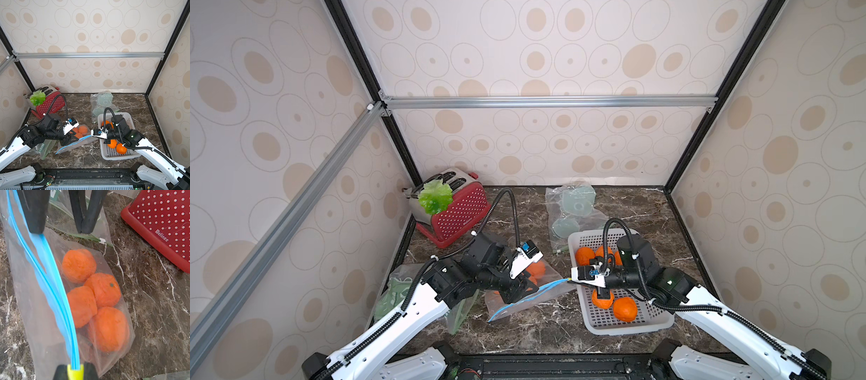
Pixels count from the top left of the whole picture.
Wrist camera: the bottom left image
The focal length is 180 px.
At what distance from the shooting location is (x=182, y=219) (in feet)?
1.591

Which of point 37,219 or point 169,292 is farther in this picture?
point 169,292

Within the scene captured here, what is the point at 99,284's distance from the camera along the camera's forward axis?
0.336 meters

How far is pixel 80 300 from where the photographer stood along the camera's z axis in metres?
0.312

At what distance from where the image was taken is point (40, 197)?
4.17 inches

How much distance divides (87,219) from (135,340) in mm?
309

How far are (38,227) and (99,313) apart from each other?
22.8cm

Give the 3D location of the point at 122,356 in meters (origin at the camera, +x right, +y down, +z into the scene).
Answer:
(0.051, 0.127, 0.362)

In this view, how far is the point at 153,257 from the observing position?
22.04 inches

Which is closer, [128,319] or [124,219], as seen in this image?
[128,319]

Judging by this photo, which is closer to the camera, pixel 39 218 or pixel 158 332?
pixel 39 218

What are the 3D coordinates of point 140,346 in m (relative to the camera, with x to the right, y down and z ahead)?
(0.092, 0.119, 0.395)

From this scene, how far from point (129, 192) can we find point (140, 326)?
0.550 meters

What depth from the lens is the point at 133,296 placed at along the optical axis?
0.452 meters

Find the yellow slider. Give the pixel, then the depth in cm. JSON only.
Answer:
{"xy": [74, 378], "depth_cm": 8.5}

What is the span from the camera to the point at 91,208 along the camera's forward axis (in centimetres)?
14.4

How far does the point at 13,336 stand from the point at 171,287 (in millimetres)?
431

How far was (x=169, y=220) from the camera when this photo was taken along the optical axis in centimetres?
50.1

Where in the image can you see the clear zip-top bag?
(39, 312)
